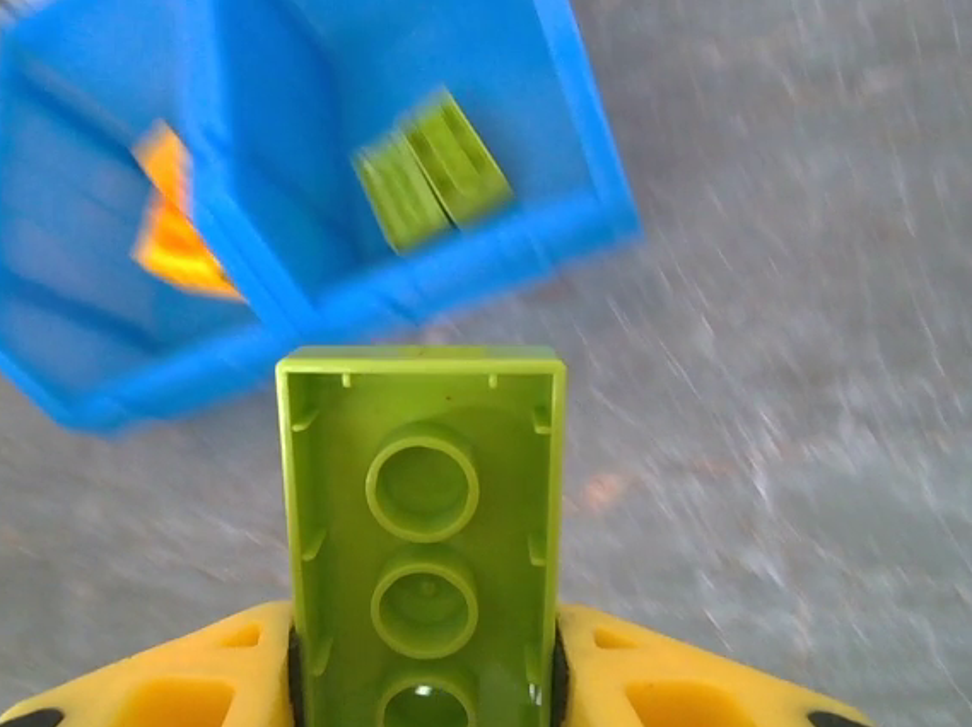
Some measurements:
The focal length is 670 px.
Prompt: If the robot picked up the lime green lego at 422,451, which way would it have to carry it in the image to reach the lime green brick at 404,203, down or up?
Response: up

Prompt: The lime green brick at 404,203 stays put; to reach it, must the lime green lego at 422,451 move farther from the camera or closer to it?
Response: farther

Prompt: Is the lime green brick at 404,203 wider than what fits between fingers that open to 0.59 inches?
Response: Yes.

